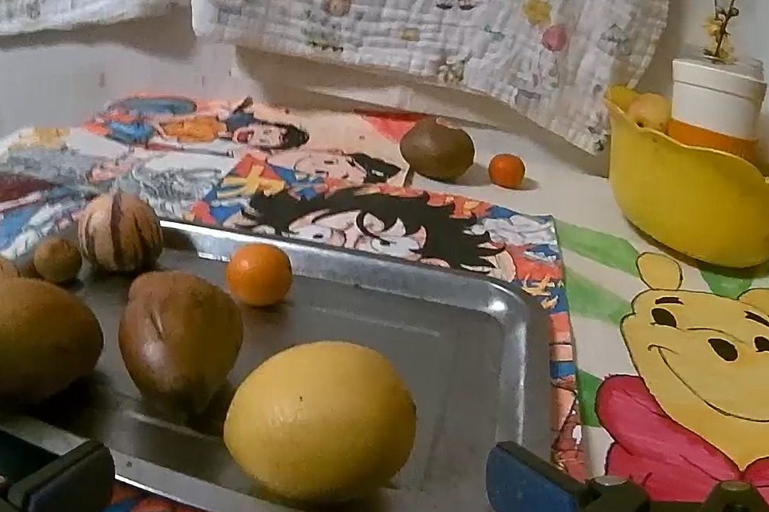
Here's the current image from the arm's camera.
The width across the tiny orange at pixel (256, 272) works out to 35 mm.
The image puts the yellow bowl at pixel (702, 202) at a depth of 338 mm.
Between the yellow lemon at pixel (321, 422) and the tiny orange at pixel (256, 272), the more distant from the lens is the tiny orange.
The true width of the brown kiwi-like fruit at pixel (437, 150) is 66 mm.
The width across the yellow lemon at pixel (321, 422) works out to 62 mm.
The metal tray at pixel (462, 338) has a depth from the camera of 293 mm.
